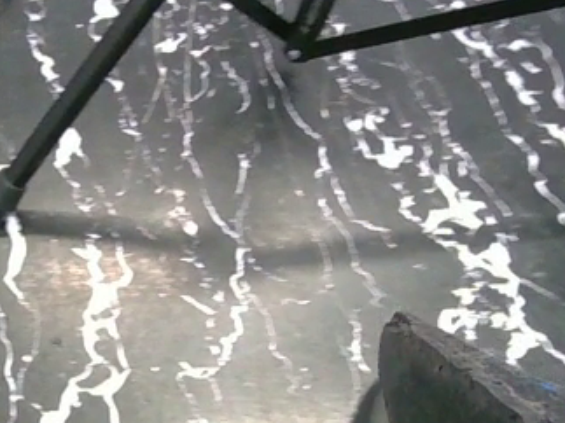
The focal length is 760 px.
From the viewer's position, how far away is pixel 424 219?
0.453 meters

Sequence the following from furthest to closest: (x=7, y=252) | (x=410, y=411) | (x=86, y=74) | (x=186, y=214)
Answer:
(x=186, y=214) → (x=7, y=252) → (x=86, y=74) → (x=410, y=411)

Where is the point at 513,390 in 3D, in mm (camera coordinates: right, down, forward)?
(30, 24, 106)

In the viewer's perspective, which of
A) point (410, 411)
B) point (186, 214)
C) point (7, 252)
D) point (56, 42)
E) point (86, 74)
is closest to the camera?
point (410, 411)

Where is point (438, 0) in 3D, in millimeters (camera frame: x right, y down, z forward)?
(107, -148, 558)

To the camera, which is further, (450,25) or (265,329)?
(450,25)

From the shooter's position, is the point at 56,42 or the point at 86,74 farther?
the point at 56,42

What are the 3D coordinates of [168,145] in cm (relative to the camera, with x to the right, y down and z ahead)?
(-6.6, -3.8, 43.2)

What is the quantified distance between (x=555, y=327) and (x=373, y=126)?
0.154 meters

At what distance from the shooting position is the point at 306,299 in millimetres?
404

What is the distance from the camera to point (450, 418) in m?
0.119

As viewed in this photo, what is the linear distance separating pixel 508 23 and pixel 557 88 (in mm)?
60

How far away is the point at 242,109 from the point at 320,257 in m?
0.106

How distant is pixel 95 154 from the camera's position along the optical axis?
415 millimetres

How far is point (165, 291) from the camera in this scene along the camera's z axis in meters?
0.384

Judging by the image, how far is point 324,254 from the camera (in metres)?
0.422

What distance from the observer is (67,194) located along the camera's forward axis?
397 mm

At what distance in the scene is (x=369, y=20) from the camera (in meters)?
0.530

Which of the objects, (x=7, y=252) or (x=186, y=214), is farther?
(x=186, y=214)

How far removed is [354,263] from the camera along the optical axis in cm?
42.4

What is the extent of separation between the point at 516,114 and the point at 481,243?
0.109 metres

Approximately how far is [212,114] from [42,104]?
0.327ft

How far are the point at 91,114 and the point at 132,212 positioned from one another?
0.069 meters
